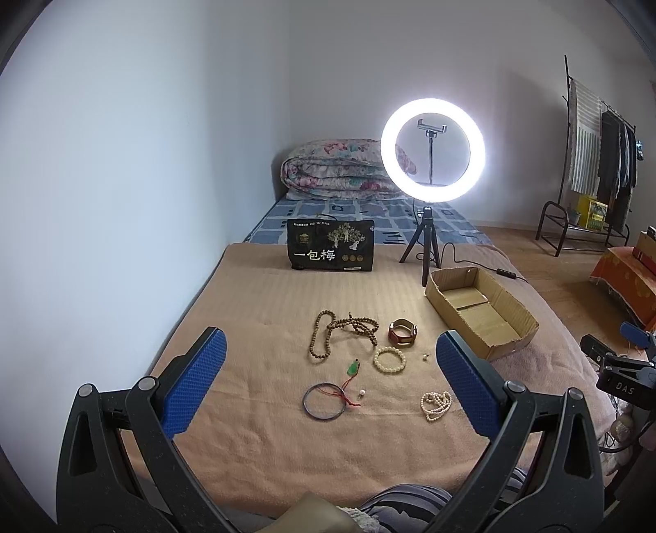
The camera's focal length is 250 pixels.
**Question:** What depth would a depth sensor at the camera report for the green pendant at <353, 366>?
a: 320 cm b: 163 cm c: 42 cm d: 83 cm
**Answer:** c

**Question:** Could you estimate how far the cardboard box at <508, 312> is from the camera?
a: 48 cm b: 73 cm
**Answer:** a

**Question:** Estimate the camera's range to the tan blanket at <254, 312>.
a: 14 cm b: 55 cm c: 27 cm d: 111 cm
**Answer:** b

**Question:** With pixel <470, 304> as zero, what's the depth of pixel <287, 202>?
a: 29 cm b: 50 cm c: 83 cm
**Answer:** c

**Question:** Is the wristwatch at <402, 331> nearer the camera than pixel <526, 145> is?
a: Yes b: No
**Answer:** a

